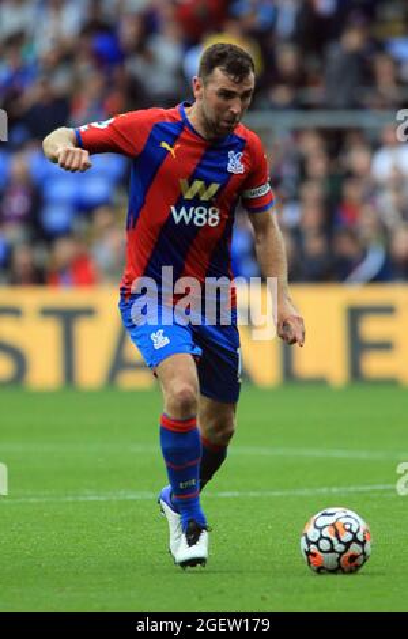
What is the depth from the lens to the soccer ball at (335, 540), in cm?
722.3
